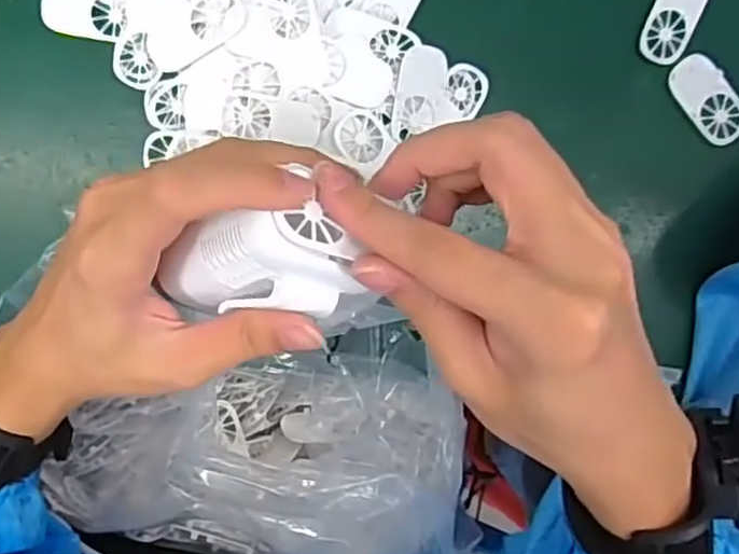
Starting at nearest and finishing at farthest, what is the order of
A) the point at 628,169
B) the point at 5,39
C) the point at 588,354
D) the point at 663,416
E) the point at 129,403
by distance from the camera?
the point at 588,354, the point at 663,416, the point at 5,39, the point at 129,403, the point at 628,169

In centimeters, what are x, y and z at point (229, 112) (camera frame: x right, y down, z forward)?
(-8.1, -9.3, 39.8)

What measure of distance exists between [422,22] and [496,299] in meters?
0.256

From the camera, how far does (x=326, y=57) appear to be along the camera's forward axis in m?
0.405

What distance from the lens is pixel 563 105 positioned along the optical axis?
0.466m

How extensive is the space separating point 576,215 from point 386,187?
6.4 centimetres

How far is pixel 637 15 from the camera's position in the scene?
46.5 centimetres

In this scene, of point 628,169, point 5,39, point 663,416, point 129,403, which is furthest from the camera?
point 628,169

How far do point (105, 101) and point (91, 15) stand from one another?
48mm

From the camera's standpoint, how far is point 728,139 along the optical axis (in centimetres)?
48.4

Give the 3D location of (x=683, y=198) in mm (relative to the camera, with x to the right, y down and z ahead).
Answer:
(194, -48, 488)

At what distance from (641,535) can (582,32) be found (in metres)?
0.301

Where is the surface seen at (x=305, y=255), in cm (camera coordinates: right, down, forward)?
(-2.3, -0.7, 24.4)

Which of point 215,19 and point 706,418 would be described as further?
point 215,19

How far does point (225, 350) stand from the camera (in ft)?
0.860

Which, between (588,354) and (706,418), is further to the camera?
(706,418)

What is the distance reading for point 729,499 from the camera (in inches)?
11.97

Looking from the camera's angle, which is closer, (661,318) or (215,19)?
(215,19)

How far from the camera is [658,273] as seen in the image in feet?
1.622

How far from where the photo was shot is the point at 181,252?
0.263 m

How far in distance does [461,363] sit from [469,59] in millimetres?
244

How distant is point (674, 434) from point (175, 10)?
0.328 meters

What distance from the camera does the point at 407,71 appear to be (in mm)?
424
